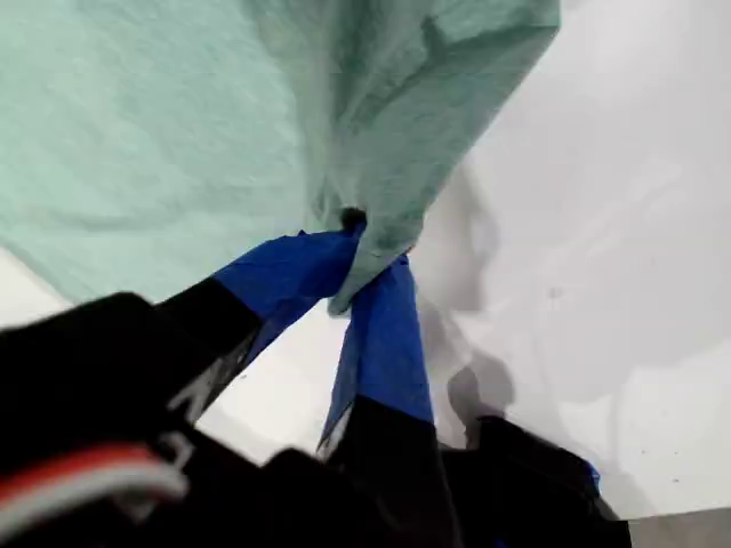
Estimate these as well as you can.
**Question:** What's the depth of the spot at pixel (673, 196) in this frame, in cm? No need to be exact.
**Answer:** 20 cm

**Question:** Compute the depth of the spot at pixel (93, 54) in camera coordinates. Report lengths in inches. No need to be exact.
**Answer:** 9 in

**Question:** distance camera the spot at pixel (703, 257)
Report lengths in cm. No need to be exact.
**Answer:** 21 cm

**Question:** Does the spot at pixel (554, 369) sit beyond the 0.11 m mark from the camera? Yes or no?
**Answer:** yes

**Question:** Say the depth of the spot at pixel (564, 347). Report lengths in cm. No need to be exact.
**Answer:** 26 cm

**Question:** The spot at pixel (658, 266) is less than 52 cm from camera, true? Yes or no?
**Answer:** yes

